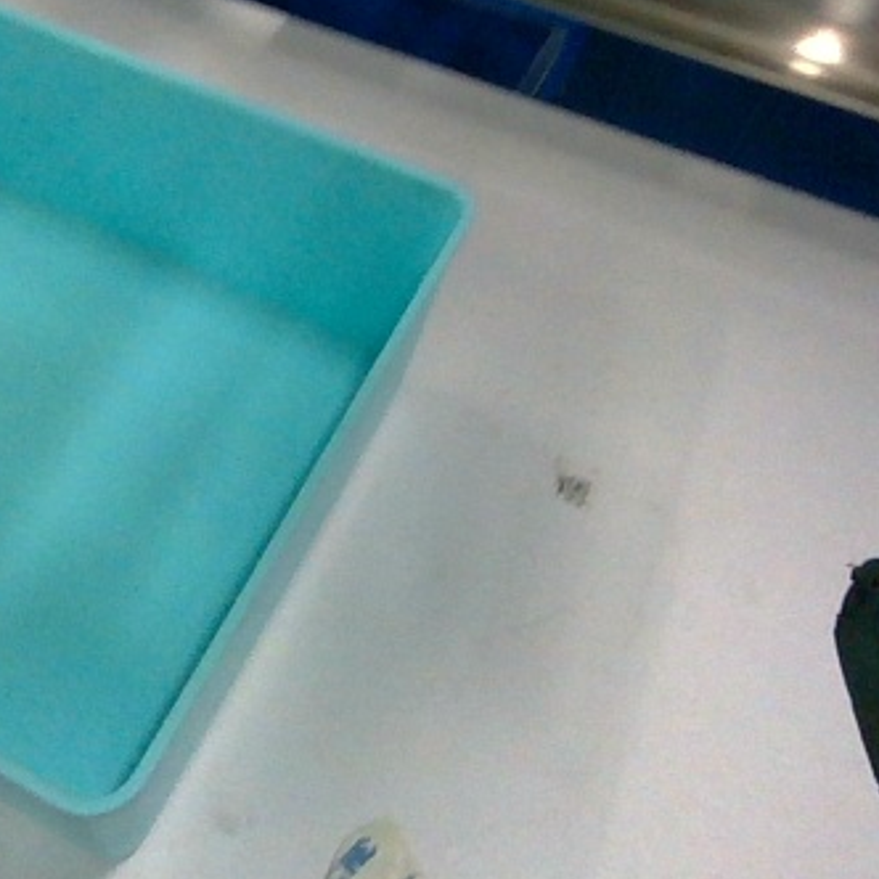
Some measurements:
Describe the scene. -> A turquoise, open-topped container with rounded corners sits on a pale surface that has a small dark smudge. A dark blue strip runs along the top, with a shiny area behind it. A dark shape shows at the right edge and a pale rounded tip with a blue mark at the bottom.
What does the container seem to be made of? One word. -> Plastic
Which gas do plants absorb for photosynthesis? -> Carbon dioxide
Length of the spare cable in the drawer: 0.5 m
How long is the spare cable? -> 0.5 m
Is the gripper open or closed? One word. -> Open
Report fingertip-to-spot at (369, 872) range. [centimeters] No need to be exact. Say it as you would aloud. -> Twenty-six centimetres
